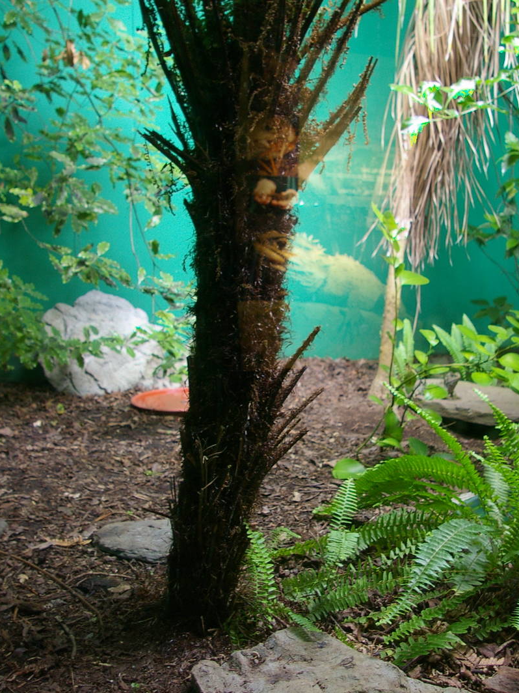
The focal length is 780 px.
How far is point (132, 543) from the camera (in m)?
1.850
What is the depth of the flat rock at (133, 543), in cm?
188.0
